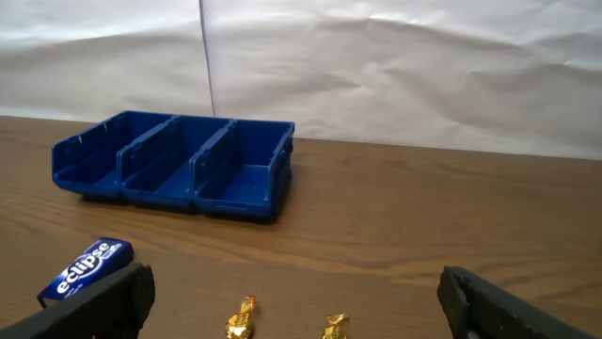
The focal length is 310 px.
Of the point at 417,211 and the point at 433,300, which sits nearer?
the point at 433,300

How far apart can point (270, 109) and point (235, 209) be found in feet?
0.85

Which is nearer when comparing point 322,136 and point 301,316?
point 301,316

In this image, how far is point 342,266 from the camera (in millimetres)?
329

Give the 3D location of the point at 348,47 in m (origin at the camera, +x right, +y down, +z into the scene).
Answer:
(0.080, -0.204, 0.501)

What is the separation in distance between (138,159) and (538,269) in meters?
0.49

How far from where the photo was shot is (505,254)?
0.35 meters

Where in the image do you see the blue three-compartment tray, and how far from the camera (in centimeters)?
[179,161], 49.5 centimeters

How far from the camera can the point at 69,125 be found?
67.7 cm

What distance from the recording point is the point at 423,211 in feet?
1.36

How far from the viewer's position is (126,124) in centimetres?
49.3

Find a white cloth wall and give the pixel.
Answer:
(395, 65)

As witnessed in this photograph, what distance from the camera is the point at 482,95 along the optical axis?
0.51m

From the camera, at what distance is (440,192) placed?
17.88 inches

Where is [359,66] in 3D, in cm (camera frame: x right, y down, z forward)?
(10.1, -17.7, 51.4)

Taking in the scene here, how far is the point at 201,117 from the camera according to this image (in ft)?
1.60

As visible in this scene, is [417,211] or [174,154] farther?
[174,154]

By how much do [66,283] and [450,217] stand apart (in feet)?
1.40

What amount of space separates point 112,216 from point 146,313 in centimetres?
36.7
